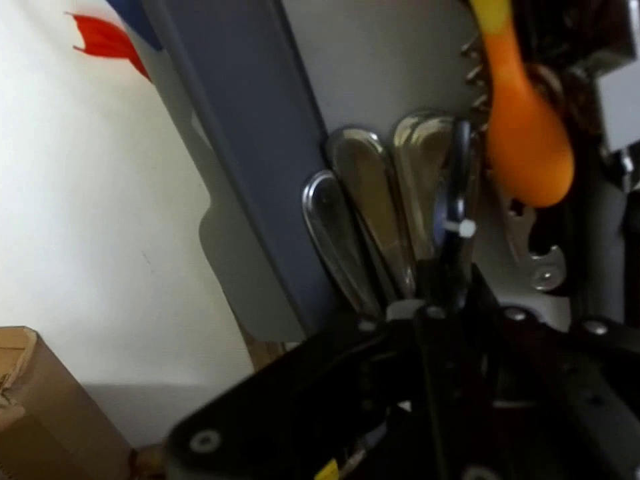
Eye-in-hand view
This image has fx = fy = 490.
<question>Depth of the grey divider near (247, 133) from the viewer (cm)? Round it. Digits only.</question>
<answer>16</answer>
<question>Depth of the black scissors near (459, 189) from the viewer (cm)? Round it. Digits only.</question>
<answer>15</answer>
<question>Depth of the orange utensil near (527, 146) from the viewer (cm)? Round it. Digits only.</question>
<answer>13</answer>
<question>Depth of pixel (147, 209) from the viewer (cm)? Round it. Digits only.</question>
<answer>26</answer>
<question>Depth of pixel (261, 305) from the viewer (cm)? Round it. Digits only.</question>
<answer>25</answer>
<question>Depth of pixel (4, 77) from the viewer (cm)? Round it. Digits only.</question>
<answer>23</answer>
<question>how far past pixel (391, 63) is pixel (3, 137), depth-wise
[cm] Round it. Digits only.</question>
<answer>9</answer>
